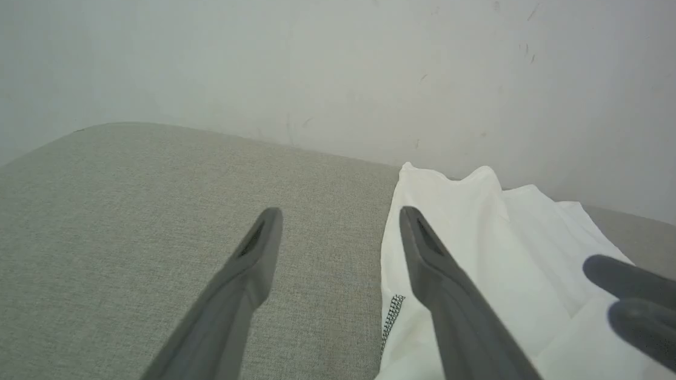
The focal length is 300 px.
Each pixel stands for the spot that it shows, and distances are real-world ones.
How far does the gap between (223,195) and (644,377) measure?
37.8 cm

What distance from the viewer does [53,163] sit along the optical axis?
33.5 centimetres

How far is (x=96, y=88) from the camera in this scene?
1.924ft

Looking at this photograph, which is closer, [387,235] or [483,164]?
[387,235]

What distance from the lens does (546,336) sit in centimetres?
21.6

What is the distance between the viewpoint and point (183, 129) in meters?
0.473

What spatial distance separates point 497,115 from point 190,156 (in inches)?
21.03

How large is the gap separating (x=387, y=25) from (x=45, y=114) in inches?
28.76

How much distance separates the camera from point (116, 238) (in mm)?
248

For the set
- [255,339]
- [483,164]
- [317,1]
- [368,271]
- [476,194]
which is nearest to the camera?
[255,339]

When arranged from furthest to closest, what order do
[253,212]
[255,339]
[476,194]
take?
[476,194] > [253,212] > [255,339]

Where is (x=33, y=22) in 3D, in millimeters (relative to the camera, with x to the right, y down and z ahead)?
(-561, -308, 522)

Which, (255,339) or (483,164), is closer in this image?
(255,339)

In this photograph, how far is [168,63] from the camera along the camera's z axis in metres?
0.549

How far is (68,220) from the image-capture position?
25.9 cm

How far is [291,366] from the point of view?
0.187 m

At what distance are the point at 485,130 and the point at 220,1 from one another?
0.534 metres

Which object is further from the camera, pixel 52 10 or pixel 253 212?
pixel 52 10

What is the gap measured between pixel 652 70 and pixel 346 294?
68.6 centimetres

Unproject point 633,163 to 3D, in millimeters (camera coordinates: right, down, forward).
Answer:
(629, -55, 586)

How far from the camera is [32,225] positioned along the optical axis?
250 millimetres

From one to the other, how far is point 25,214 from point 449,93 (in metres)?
0.590

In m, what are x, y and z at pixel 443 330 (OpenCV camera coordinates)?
(0.024, 0.031, 0.067)
